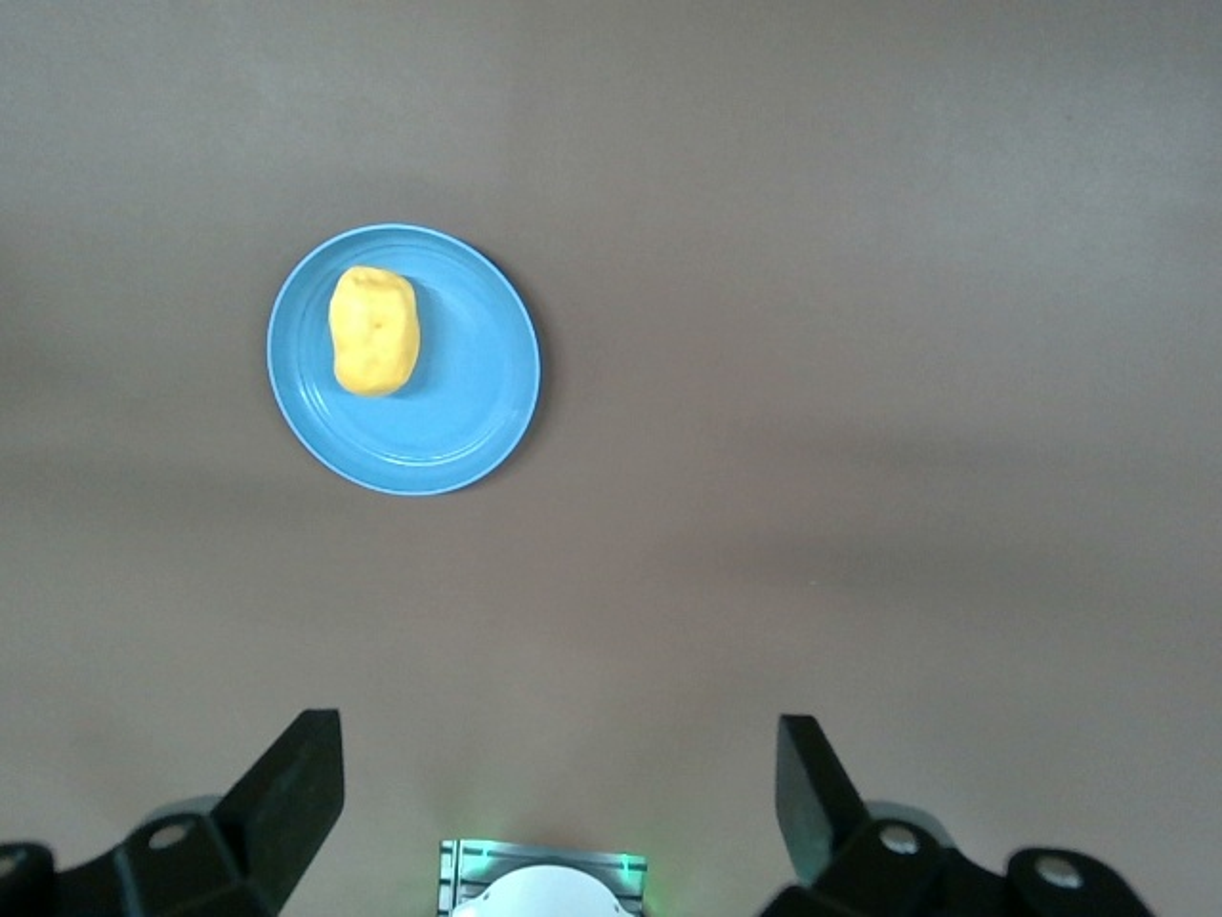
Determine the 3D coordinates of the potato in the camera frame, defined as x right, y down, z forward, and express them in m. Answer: -0.163, -0.089, 0.499
